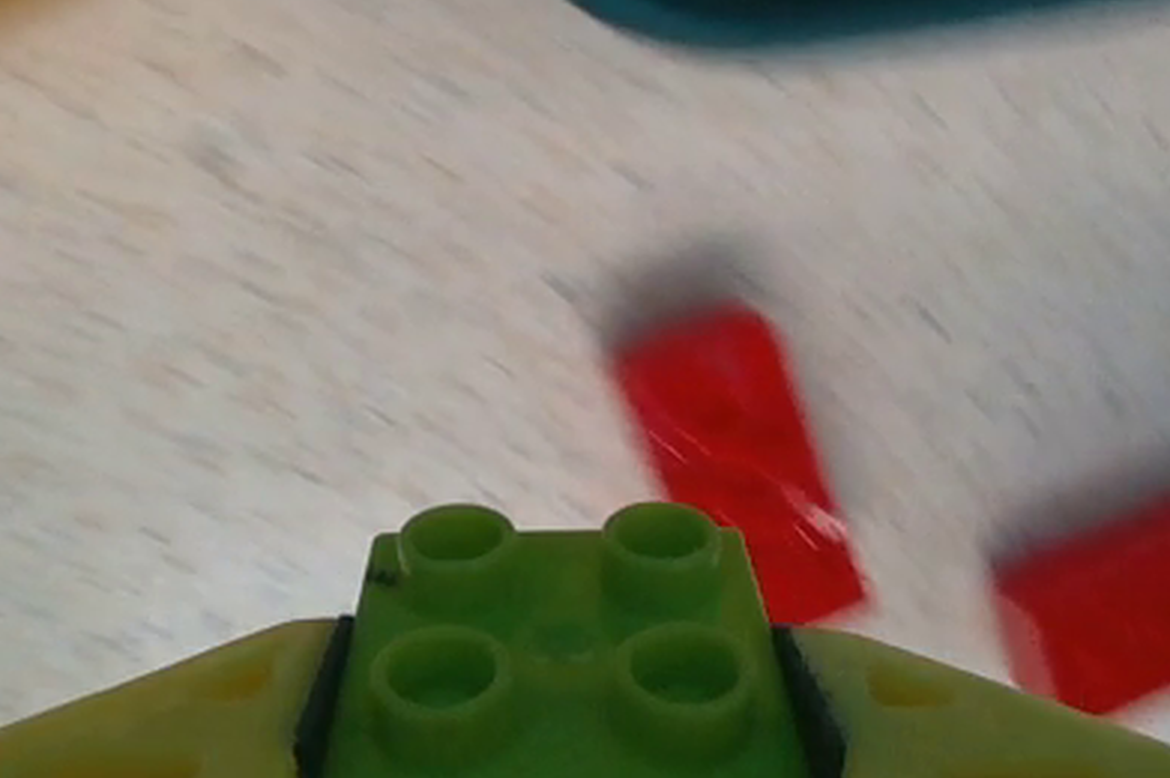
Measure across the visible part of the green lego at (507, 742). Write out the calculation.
Actual size ≈ 3.1 cm
Edge pixels: (330, 742), (800, 742)
Size in pixels = 800 − 330 = 470 px
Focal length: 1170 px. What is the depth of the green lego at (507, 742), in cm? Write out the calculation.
Depth = focal length × actual size / size in pixels = 1170 × 3.1 / 470 = 7.7 cm
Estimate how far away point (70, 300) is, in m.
0.221
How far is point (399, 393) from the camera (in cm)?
23.3
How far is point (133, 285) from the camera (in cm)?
22.2
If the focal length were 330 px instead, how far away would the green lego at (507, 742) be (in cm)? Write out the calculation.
Depth = focal length × actual size / size in pixels = 330 × 3.1 / 470 = 2.2 cm
